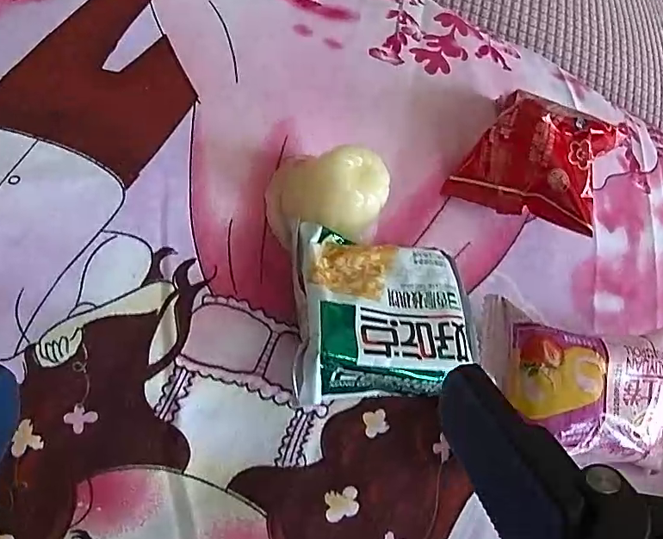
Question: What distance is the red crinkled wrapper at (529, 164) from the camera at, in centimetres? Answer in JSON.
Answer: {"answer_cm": 20.9}

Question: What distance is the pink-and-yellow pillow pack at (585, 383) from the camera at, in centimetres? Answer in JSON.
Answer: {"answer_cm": 17.5}

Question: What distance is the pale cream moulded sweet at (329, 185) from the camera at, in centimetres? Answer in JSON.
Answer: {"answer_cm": 18.0}

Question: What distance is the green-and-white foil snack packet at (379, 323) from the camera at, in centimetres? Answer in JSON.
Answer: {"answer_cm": 17.1}

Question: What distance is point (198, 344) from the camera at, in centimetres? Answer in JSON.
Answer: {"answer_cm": 17.5}

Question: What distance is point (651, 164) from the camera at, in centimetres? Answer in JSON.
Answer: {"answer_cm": 27.9}

